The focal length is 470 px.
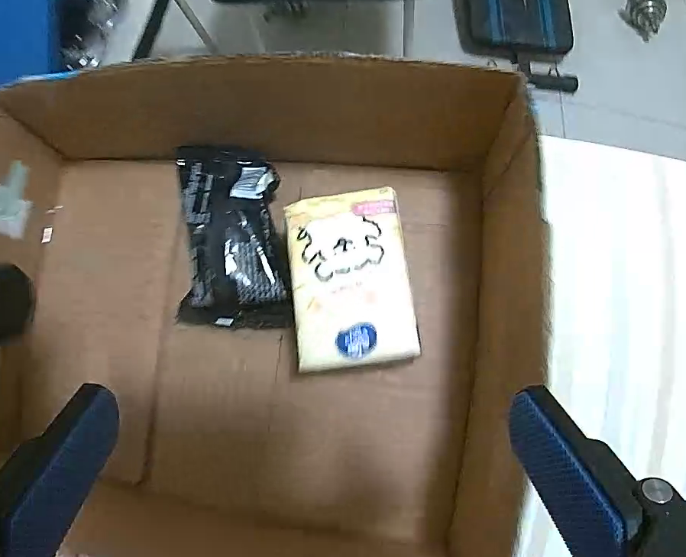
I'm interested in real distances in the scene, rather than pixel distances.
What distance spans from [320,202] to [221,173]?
69 millimetres

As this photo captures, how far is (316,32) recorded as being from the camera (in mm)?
1014

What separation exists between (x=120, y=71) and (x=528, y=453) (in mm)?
245

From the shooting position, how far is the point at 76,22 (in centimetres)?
62.5

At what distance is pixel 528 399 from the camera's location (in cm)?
10.2

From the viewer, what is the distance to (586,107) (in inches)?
36.50

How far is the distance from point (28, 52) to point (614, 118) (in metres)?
1.171

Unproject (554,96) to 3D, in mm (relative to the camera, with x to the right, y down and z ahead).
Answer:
(483, -401, 934)

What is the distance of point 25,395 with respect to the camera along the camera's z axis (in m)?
0.292

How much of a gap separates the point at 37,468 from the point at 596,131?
3.658ft

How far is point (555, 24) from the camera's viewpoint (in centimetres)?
85.6

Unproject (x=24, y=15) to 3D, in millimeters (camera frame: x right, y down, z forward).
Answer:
(-474, -389, 505)

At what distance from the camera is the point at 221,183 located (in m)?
0.292

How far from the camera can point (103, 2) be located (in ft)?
2.047

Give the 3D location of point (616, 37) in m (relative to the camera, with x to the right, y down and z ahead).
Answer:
(0.728, -0.612, 0.961)

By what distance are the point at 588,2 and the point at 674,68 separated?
0.970 ft

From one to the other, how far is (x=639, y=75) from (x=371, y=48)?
0.694m

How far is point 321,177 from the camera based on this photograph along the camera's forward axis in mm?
308
